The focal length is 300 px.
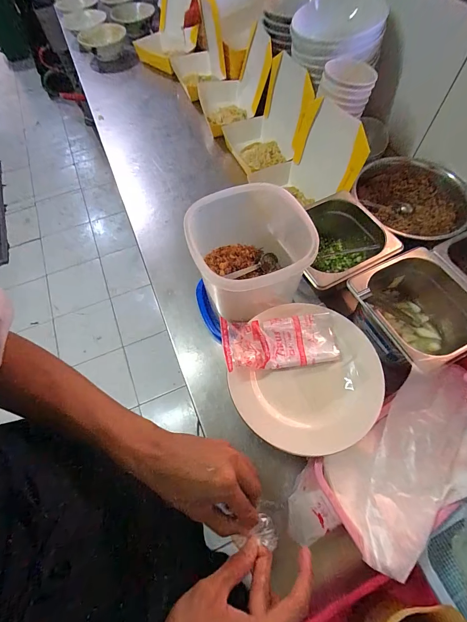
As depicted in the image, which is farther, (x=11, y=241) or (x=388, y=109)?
(x=11, y=241)

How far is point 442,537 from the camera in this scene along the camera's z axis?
0.382 m

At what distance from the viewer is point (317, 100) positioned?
1.810 ft

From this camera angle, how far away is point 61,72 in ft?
5.559

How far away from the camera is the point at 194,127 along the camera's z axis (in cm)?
81.5

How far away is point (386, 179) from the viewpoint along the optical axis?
612 millimetres

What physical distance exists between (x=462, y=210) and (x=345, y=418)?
0.459 m

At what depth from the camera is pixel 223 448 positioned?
1.015ft

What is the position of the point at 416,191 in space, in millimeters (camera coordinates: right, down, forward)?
(372, -244, 608)

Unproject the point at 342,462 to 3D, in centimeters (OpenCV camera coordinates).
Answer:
(13.3, 18.5, 36.4)

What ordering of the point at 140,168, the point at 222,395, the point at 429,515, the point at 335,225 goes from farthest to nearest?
the point at 140,168 → the point at 335,225 → the point at 222,395 → the point at 429,515

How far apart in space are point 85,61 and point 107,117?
0.374m

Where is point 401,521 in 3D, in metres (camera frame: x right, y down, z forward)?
(0.186, 0.233, 0.330)

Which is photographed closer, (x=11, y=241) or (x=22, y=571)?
(x=22, y=571)

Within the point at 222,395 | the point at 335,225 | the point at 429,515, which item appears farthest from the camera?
the point at 335,225

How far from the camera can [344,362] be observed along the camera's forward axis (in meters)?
0.406

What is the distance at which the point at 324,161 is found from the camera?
0.653m

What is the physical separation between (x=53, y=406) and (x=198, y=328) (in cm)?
27.3

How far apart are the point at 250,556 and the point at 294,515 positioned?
98 mm

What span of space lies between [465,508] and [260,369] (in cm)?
28.4

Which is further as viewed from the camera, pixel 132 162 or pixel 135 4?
pixel 135 4

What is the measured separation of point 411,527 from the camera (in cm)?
32.7

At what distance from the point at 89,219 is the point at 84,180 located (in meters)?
0.370
